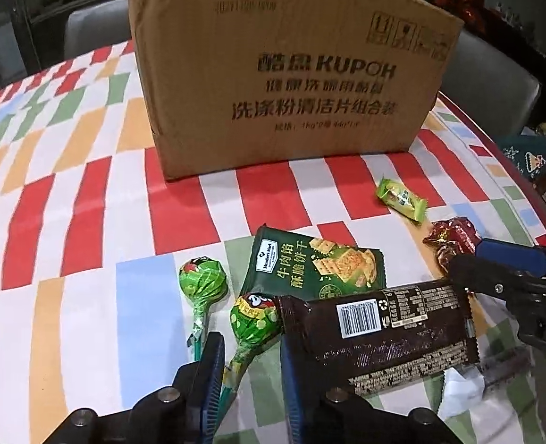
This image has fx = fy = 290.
Estimate the distance from the camera to the spot at pixel (188,439). I need it in cm. Return JSON.

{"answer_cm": 5.9}

How far into the scene is the spot at pixel (250,66), counting from the camera? I need it in cm. Return JSON.

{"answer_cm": 15.6}

I'd like to know the distance between the spot at pixel (260,337) and the spot at pixel (250,66). I need it in cm. Return JSON.

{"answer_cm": 15.0}

How far away from the viewer does the spot at pixel (147,288) sit? I need it in cm. Return JSON.

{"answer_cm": 15.6}

Please tell me the depth of the spot at pixel (459,421) as seen from the camera. I need it in cm. Return JSON.

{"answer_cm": 11.9}

By what amount is the spot at pixel (40,243) deeper than the spot at pixel (257,397)? I need it in cm. Return JSON.

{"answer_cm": 4.2}

